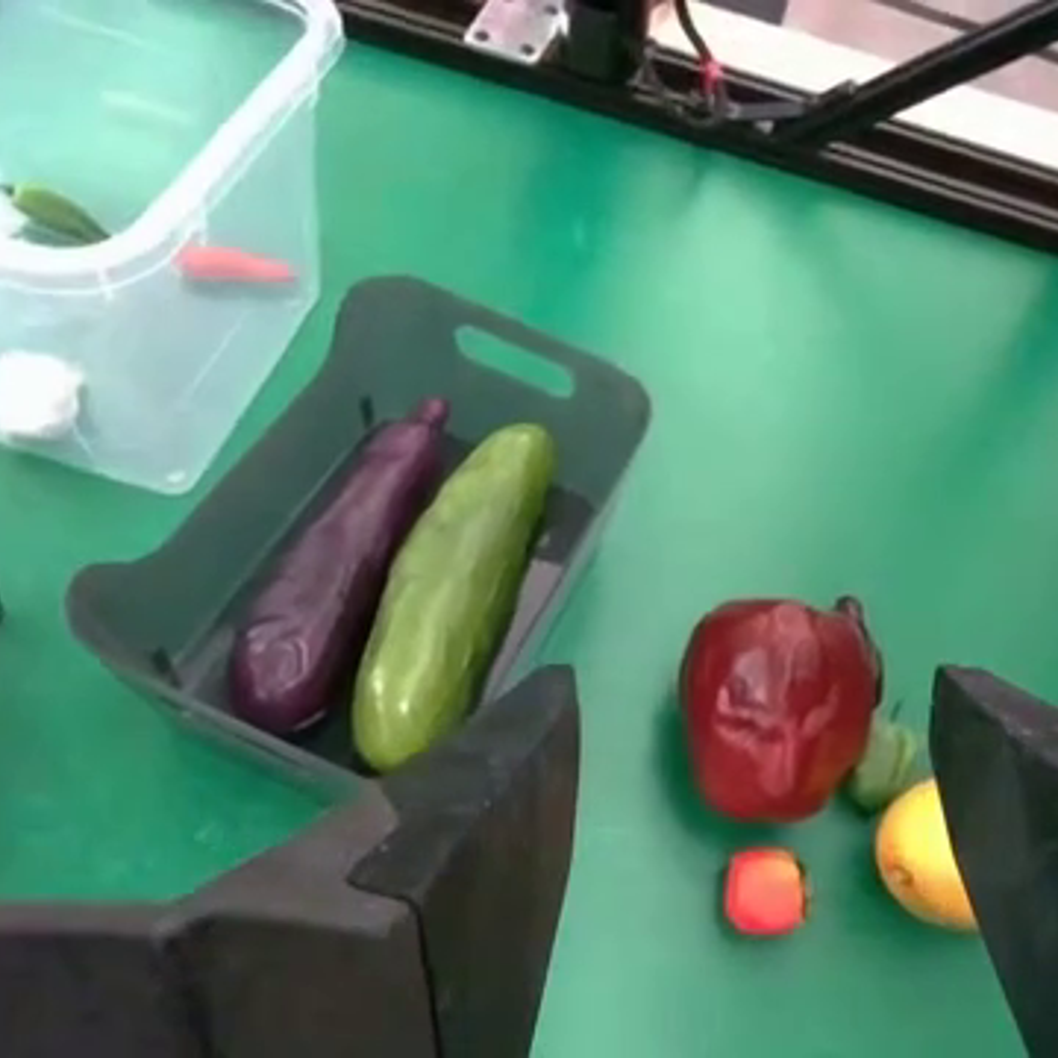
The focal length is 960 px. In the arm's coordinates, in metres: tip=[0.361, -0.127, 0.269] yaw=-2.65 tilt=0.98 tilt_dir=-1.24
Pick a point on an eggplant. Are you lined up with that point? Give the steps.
Eggplant: at (336, 559)
Going straight down, the gripper lands at: (522, 1038)
Offset right in the picture: about -0.090 m
Offset up in the picture: about 0.158 m
Picture right, in the arm's axes = (cos(yaw), sin(yaw)) = (cos(-2.65), sin(-2.65)) = (-0.882, -0.472)
Picture up, in the arm's axes = (-sin(yaw), cos(yaw)) = (0.472, -0.882)
Move = offset right * picture right + offset up * picture up = -0.090 * (-0.882, -0.472) + 0.158 * (0.472, -0.882) = (0.154, -0.097) m
New position = tip + move = (0.361, -0.127) + (0.154, -0.097) = (0.515, -0.224) m
Length of the move = sqrt(0.154^2 + (-0.097)^2) = 0.182 m
Lined up (within 0.02 m)? 0.182 >= 0.02, so no
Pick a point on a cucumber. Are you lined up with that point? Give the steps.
Cucumber: at (454, 589)
Going straight down, the gripper lands at: (522, 1038)
Offset right in the picture: about -0.044 m
Offset up in the picture: about 0.147 m
Picture right, in the arm's axes = (cos(yaw), sin(yaw)) = (cos(-2.65), sin(-2.65)) = (-0.882, -0.472)
Picture up, in the arm's axes = (-sin(yaw), cos(yaw)) = (0.472, -0.882)
Move = offset right * picture right + offset up * picture up = -0.044 * (-0.882, -0.472) + 0.147 * (0.472, -0.882) = (0.108, -0.109) m
New position = tip + move = (0.361, -0.127) + (0.108, -0.109) = (0.469, -0.236) m
Length of the move = sqrt(0.108^2 + (-0.109)^2) = 0.153 m
Lined up (within 0.02 m)? 0.153 >= 0.02, so no
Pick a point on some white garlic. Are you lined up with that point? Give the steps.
White garlic: at (33, 389)
Going straight down, the gripper lands at: (522, 1038)
Offset right in the picture: about -0.209 m
Offset up in the picture: about 0.205 m
Picture right, in the arm's axes = (cos(yaw), sin(yaw)) = (cos(-2.65), sin(-2.65)) = (-0.882, -0.472)
Picture up, in the arm's axes = (-sin(yaw), cos(yaw)) = (0.472, -0.882)
Move = offset right * picture right + offset up * picture up = -0.209 * (-0.882, -0.472) + 0.205 * (0.472, -0.882) = (0.281, -0.082) m
New position = tip + move = (0.361, -0.127) + (0.281, -0.082) = (0.642, -0.209) m
Length of the move = sqrt(0.281^2 + (-0.082)^2) = 0.293 m
Lined up (within 0.02 m)? 0.293 >= 0.02, so no
